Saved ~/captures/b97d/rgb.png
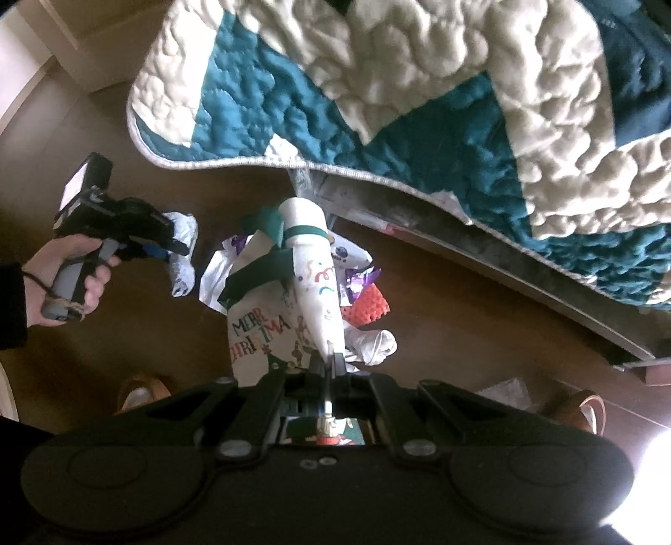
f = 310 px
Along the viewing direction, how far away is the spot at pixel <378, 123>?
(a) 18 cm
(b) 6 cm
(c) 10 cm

(a) 18 cm

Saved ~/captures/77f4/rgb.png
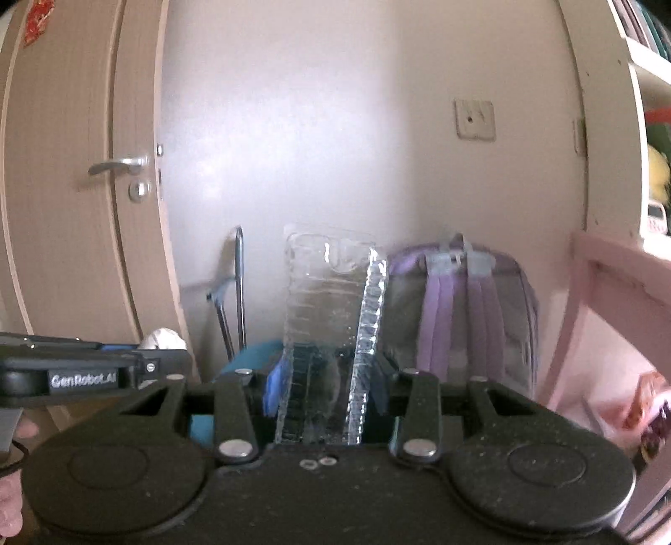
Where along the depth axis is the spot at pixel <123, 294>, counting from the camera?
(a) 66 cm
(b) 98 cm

(a) 66 cm

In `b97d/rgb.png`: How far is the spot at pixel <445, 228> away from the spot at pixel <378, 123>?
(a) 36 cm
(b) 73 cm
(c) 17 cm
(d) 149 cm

(c) 17 cm

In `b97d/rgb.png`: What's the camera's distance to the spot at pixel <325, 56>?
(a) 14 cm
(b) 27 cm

(a) 14 cm

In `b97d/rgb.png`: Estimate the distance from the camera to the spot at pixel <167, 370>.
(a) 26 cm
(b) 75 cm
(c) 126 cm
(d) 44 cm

(d) 44 cm

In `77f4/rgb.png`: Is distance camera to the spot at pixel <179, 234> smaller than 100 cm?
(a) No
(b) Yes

(b) Yes

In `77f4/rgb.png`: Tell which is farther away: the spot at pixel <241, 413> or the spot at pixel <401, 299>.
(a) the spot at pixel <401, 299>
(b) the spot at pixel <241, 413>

(a) the spot at pixel <401, 299>

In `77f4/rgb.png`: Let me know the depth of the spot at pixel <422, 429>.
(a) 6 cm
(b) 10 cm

(a) 6 cm

